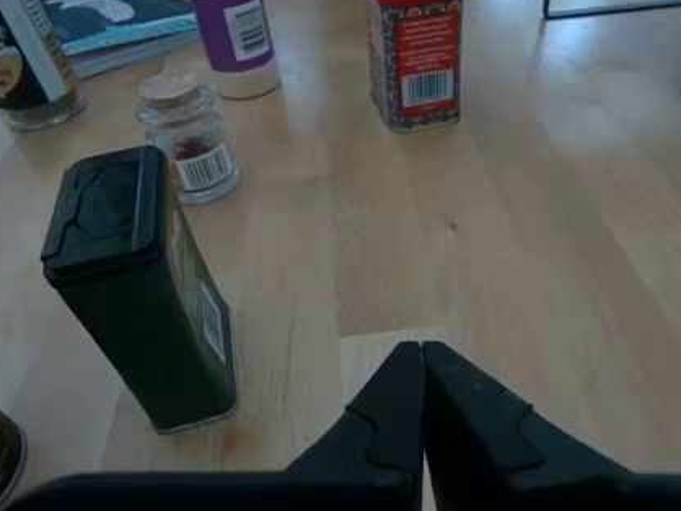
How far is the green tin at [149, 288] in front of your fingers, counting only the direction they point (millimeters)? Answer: 39
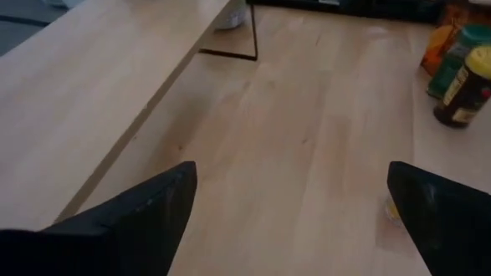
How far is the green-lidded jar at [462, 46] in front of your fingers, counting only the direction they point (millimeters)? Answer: 277
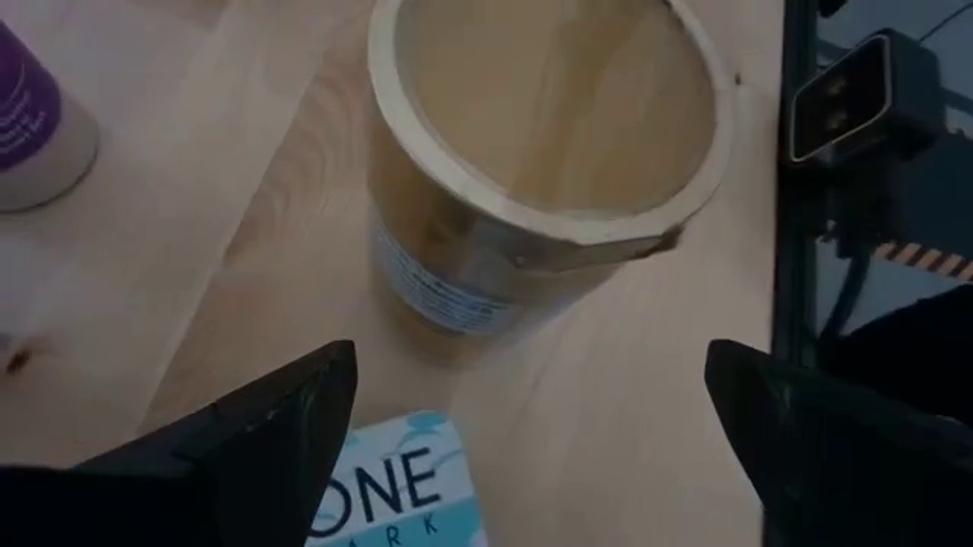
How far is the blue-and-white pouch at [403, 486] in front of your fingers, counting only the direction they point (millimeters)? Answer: 17
